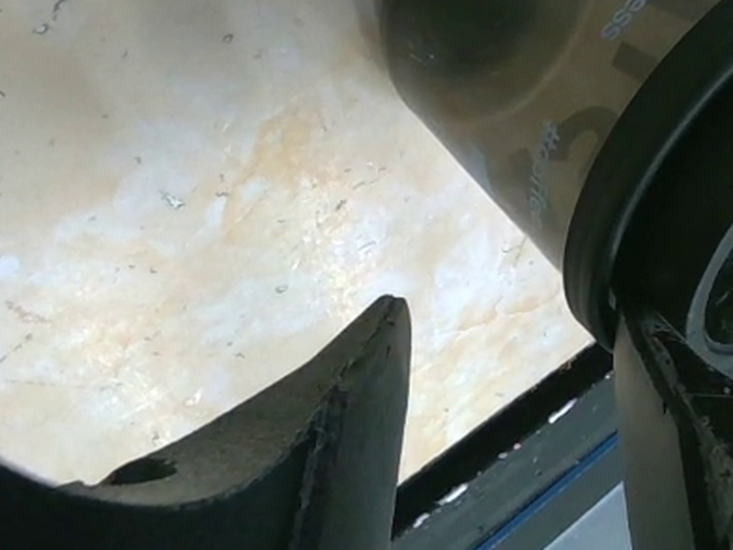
Q: nearer the camera? the spot at pixel x=692, y=28 or the spot at pixel x=550, y=137
Answer in a sentence.
A: For the spot at pixel x=692, y=28 versus the spot at pixel x=550, y=137, closer to the camera is the spot at pixel x=692, y=28.
Q: From the camera's point of view, is the spot at pixel x=455, y=199 more than 100 mm away?
A: yes
Q: camera to the spot at pixel x=109, y=156 distance pls
Answer in a sentence.
A: The spot at pixel x=109, y=156 appears at a camera distance of 179 mm.
Q: depth from camera for the spot at pixel x=70, y=34
Answer in a sentence.
A: The depth of the spot at pixel x=70, y=34 is 159 mm.
Q: Camera distance of the spot at pixel x=27, y=238? Answer in a sentence.
A: The distance between the camera and the spot at pixel x=27, y=238 comes out to 181 mm.
